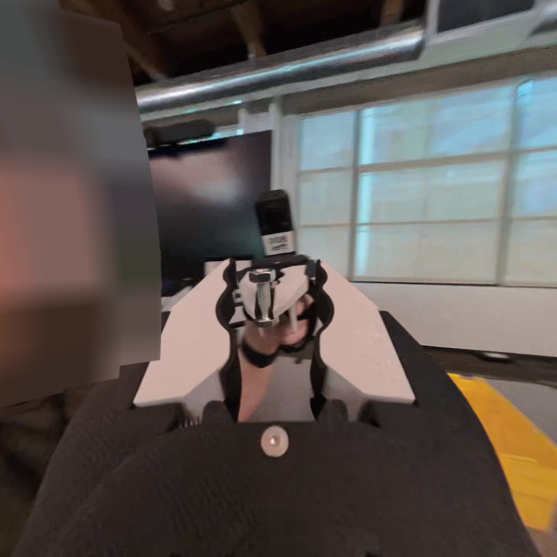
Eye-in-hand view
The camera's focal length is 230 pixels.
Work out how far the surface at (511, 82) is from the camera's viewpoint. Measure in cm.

233 cm.

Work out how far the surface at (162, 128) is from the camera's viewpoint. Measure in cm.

156 cm.

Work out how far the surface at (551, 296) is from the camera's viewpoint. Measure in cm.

235 cm.

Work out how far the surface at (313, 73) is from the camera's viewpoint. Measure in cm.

211 cm.

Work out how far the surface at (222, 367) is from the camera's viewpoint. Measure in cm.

7 cm.

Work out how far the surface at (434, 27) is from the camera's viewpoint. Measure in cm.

169 cm.

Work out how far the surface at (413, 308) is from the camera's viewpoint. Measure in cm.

270 cm.

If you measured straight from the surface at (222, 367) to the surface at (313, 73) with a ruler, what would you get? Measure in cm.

279 cm.

